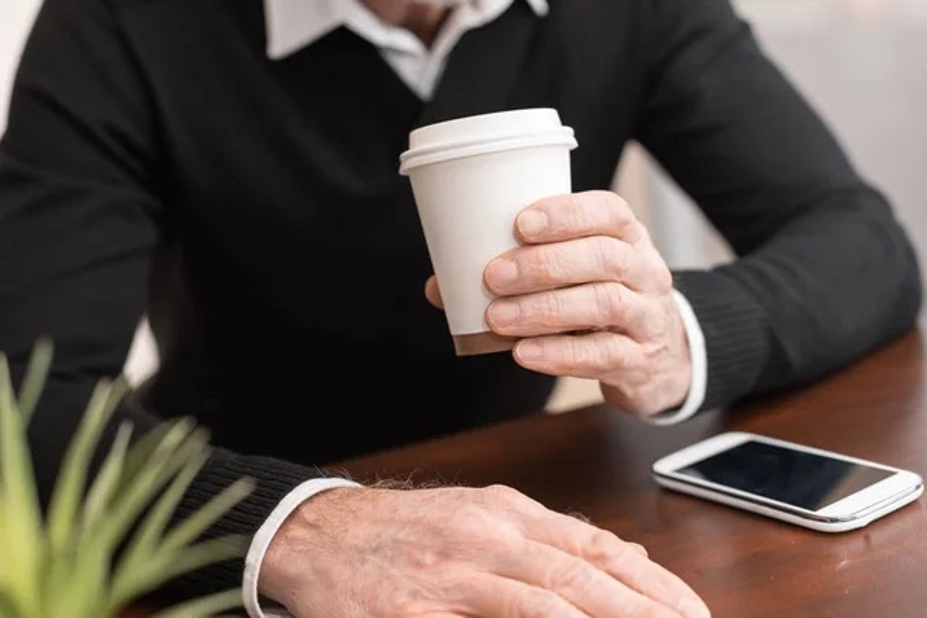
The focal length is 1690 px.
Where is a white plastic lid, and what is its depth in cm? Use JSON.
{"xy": [485, 136], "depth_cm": 75.4}
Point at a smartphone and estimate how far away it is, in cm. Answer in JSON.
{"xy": [787, 481], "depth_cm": 81.0}
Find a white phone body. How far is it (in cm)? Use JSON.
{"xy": [784, 512], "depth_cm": 77.6}
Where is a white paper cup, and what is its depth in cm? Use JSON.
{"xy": [481, 201], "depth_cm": 77.3}
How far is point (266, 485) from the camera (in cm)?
77.5
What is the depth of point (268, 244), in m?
1.138
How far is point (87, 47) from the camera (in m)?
1.049
